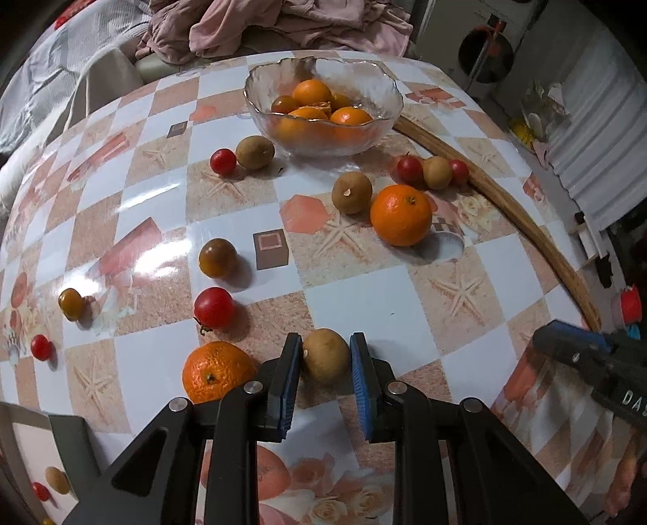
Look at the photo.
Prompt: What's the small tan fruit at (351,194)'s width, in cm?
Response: 2.5

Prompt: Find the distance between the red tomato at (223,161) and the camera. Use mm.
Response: 153

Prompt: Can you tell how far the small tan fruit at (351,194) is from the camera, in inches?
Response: 5.7

